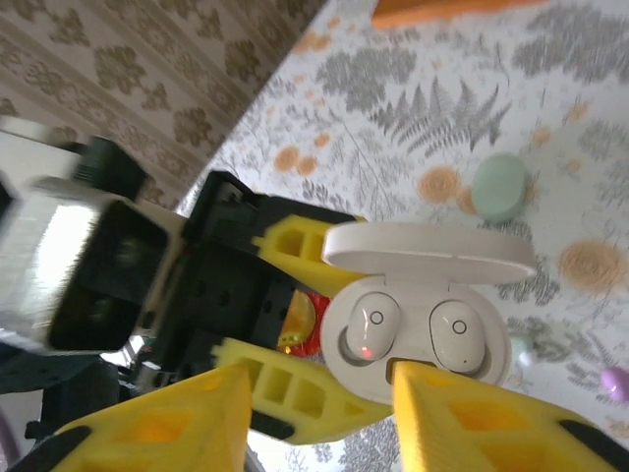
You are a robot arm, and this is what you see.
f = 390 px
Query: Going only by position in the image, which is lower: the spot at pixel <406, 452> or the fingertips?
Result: the spot at pixel <406, 452>
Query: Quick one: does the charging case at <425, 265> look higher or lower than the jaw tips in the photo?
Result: higher
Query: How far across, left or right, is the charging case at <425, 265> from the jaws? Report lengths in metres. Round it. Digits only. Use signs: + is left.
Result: -0.03
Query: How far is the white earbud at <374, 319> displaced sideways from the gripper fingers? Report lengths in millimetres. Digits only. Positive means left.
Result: -17
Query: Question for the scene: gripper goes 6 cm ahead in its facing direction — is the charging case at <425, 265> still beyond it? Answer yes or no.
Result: no
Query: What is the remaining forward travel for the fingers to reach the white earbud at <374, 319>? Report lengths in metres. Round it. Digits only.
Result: 0.03
